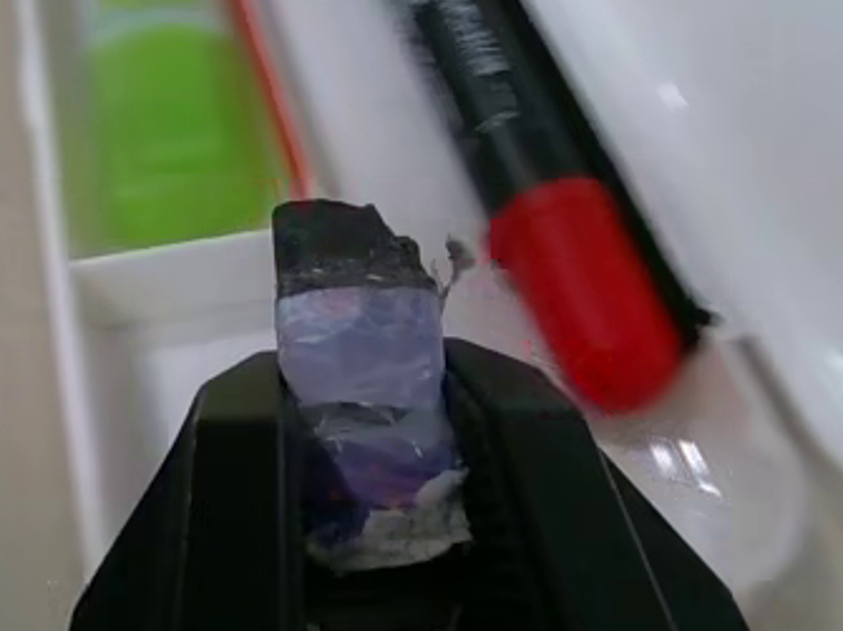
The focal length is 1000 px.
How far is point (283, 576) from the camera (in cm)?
6.4
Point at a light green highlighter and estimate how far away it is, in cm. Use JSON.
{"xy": [184, 149], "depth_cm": 15.3}
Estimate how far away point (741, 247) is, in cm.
14.4
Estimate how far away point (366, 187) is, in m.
0.170
